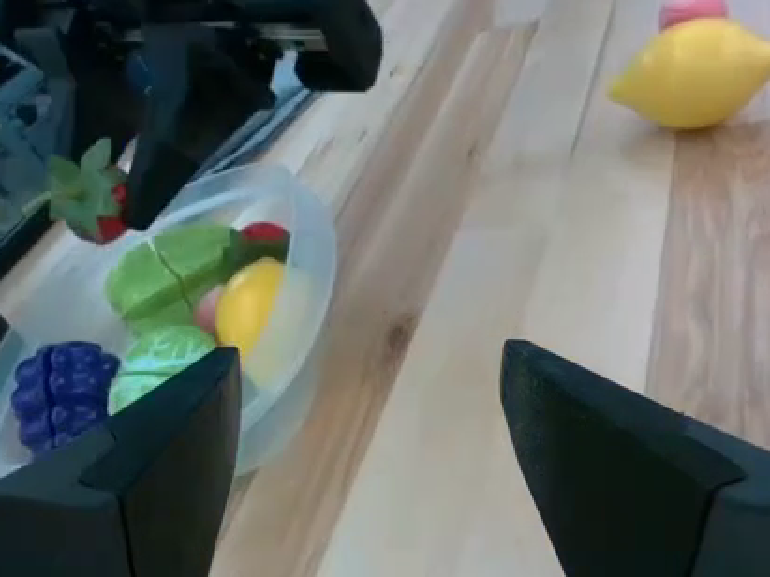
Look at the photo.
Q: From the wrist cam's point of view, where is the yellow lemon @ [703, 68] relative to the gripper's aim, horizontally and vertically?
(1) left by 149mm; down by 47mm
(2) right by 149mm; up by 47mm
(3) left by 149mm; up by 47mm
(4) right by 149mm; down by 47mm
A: (2)
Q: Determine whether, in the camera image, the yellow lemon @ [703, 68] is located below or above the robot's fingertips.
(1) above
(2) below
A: (1)
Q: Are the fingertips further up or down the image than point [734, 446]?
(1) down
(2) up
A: (2)
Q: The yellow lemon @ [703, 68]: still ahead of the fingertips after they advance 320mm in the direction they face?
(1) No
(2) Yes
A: (1)
